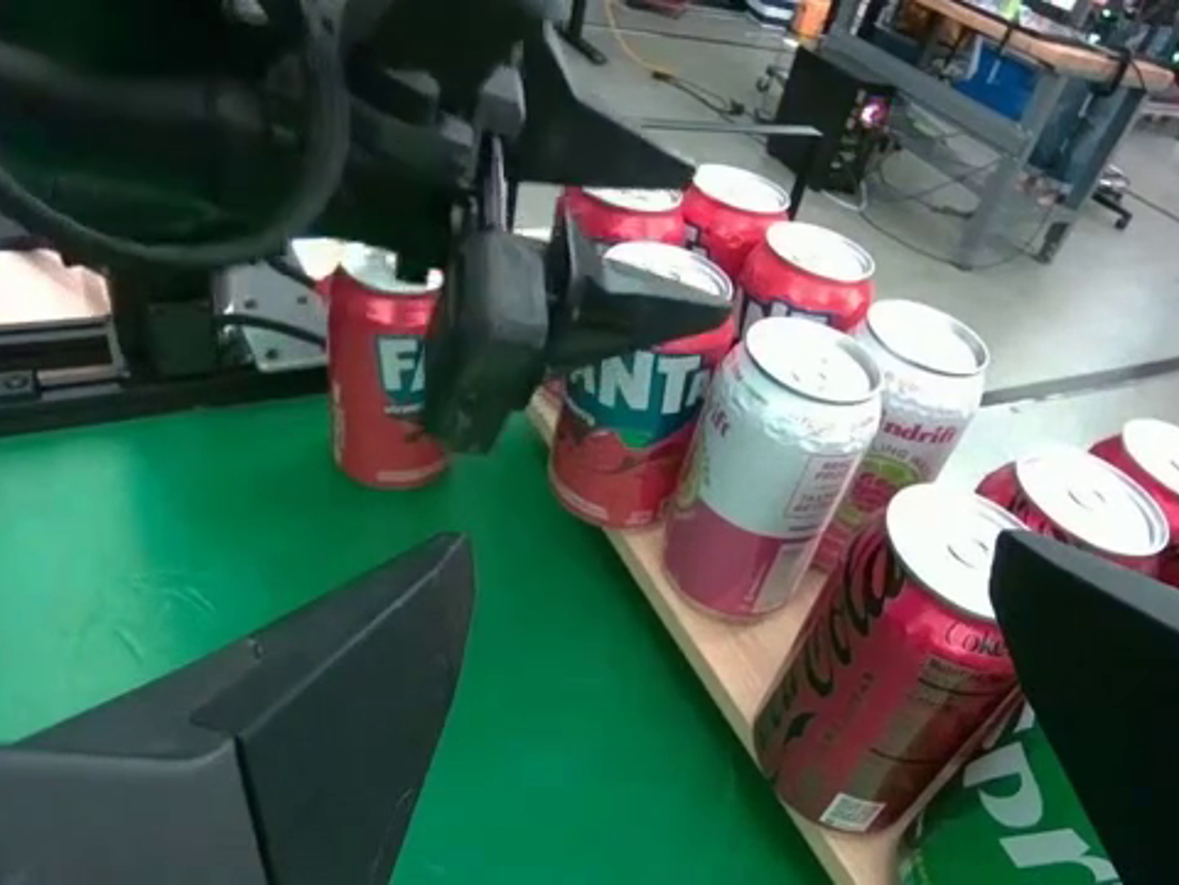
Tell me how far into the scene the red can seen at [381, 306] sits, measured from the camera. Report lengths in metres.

0.353 m.

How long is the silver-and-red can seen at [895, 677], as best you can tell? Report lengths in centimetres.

12.6 cm.

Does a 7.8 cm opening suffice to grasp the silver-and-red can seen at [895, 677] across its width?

Yes.

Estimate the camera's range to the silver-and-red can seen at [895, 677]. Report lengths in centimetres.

23.2 cm.

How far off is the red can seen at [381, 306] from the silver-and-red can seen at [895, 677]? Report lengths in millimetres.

262 mm.

